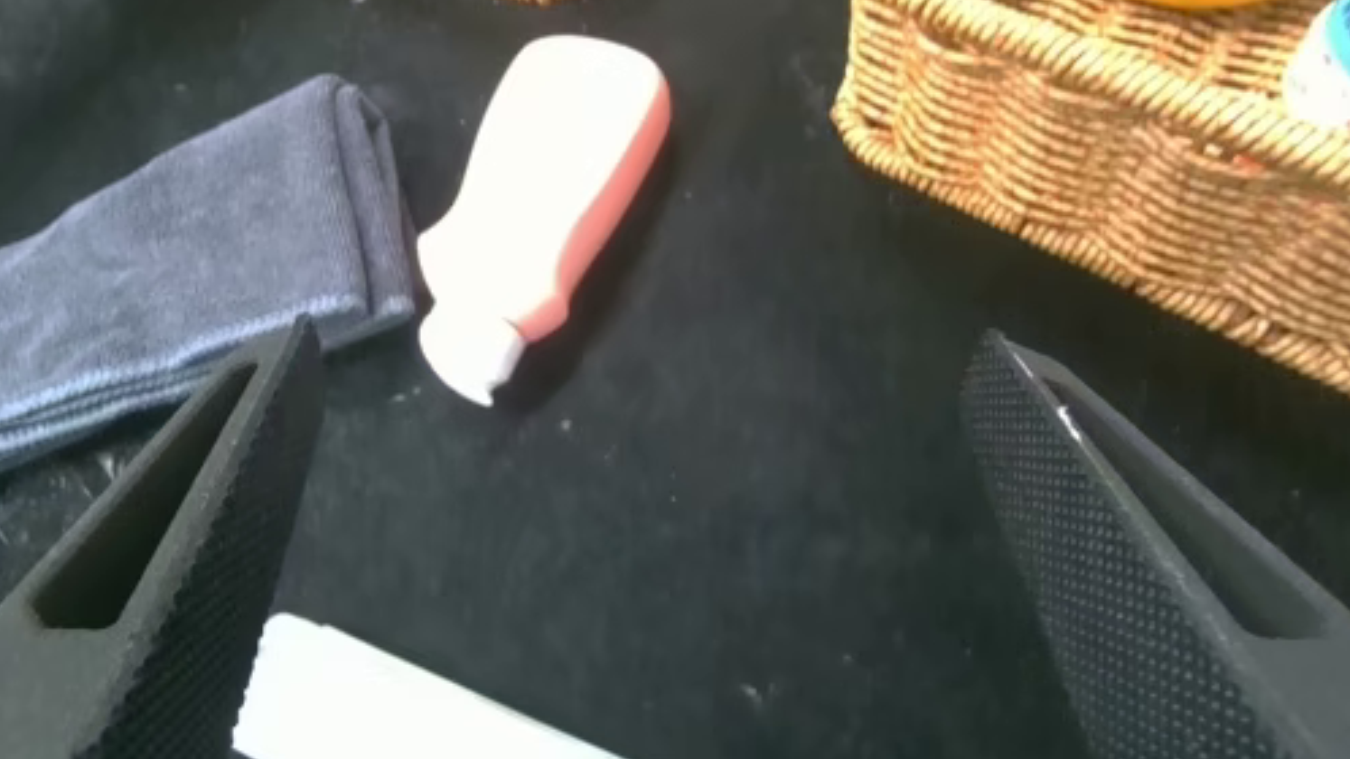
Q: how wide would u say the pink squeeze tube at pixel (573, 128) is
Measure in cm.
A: Something like 4.6 centimetres.
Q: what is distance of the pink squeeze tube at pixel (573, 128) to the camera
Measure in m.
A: The pink squeeze tube at pixel (573, 128) sits about 0.261 metres away.
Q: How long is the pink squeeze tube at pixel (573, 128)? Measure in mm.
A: 115 millimetres, roughly.
